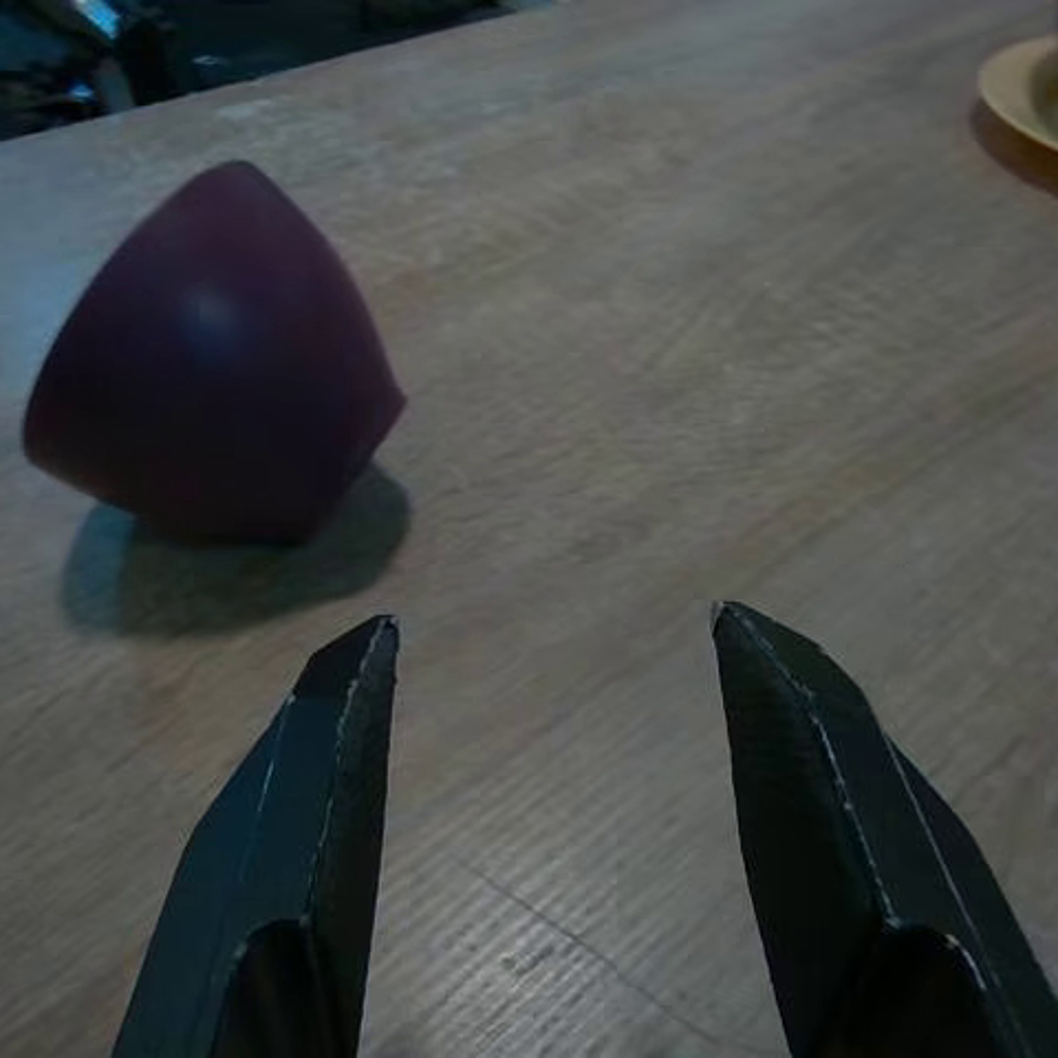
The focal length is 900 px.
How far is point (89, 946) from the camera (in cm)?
16.1
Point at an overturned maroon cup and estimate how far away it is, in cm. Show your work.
Pixel: (212, 355)
Endpoints: (93, 280), (365, 468)
Size in the image = √((365 - 93)² + (468 - 280)²) = 331 px
True size ≈ 7.0 cm
Distance = focal length · true size / size in the image = 900 · 7.0 / 331 = 19.0 cm
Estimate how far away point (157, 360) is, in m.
0.182
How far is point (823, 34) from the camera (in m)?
0.506
